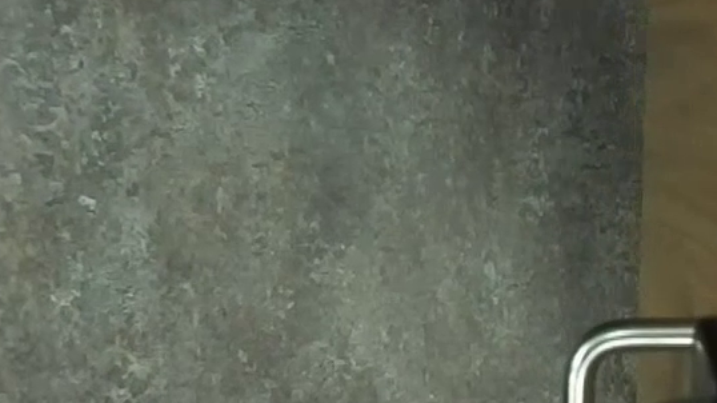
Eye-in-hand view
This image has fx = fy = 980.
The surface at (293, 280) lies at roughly 104 cm from the camera.
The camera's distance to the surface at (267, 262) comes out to 104 cm.
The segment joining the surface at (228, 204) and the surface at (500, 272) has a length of 28 cm.
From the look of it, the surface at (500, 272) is 101 cm from the camera.
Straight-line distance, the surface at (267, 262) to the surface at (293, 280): 3 cm.
